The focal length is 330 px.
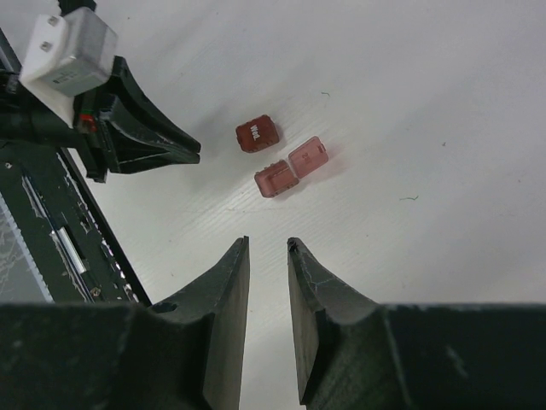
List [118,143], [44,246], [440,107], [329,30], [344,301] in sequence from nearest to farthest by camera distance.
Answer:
[344,301] → [118,143] → [440,107] → [329,30] → [44,246]

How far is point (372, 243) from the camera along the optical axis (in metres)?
0.327

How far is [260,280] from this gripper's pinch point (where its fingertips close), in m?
0.219

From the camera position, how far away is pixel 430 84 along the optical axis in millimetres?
317

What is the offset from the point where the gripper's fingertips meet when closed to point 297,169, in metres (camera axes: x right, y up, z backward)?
(0.026, 0.053, -0.178)

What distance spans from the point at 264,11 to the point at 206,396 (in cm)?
39.9

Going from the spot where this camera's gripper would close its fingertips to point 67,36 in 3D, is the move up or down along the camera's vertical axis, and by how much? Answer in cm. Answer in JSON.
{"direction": "up", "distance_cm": 11.4}

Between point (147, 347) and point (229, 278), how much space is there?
6.2 cm

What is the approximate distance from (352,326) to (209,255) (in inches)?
13.70

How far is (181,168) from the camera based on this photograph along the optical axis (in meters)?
0.394

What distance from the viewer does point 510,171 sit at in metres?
0.294

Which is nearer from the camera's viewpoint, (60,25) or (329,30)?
(60,25)

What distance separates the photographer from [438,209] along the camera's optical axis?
0.310m

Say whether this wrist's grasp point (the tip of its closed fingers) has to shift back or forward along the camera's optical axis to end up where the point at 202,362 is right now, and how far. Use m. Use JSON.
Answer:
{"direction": "back", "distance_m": 0.094}

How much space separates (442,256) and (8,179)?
0.564 m

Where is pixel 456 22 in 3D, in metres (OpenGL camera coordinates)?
(0.174, 0.174, -0.312)

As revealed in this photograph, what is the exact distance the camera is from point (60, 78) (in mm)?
196

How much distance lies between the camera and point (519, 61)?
29.6cm

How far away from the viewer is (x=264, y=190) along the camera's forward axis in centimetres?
33.8

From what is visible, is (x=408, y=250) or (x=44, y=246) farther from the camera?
(x=44, y=246)

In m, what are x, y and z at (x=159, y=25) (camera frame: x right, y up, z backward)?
(-0.142, 0.225, -0.411)

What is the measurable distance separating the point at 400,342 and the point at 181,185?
1.252 feet

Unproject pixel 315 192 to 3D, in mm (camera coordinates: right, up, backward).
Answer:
(44, 14, -345)

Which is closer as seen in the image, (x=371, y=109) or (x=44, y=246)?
(x=371, y=109)

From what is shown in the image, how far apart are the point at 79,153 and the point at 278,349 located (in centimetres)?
26.8

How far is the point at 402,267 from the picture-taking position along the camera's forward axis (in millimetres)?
318

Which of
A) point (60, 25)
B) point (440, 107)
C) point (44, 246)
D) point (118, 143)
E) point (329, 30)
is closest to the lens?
point (60, 25)
